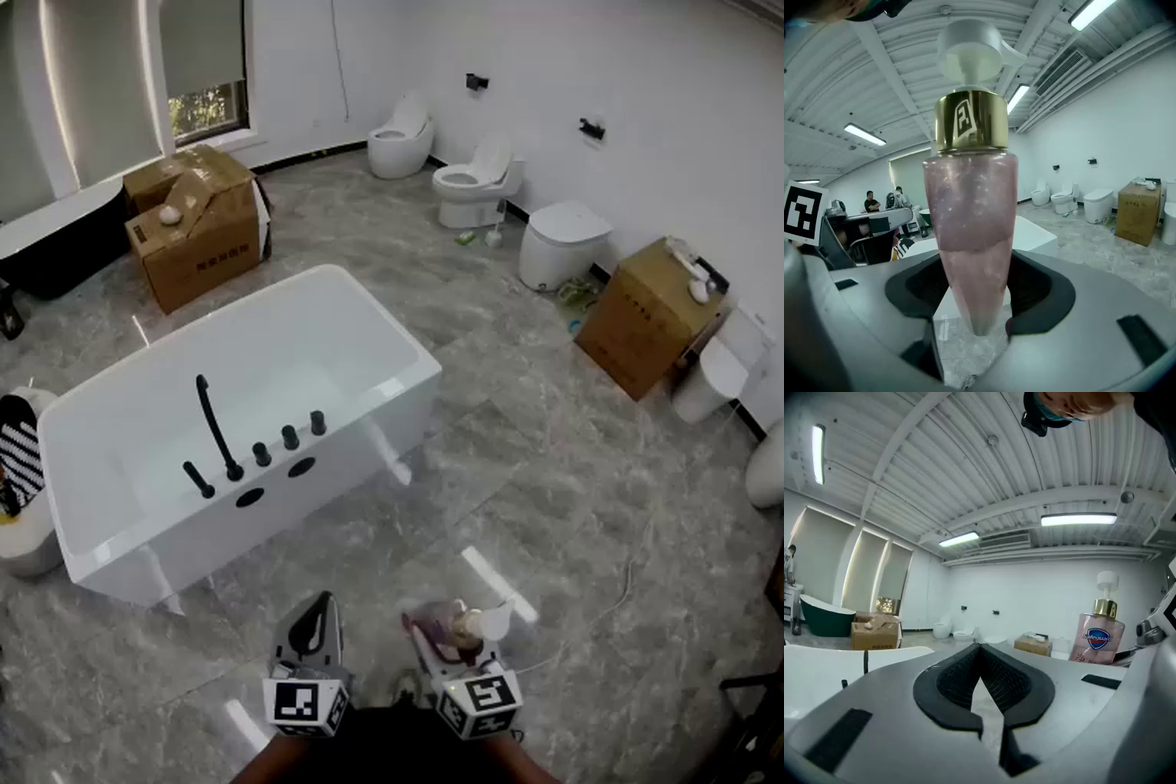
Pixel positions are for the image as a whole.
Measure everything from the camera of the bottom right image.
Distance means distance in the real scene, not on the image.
How distant is pixel (925, 591) from pixel (962, 637)? Roughly is fine. Answer: 7ft.
Along the viewing direction, how far away is pixel (911, 582)? Roughly is fine. Answer: 10ft.
How far does the camera sit from pixel (873, 538)? Roughly is fine. Answer: 7ft.
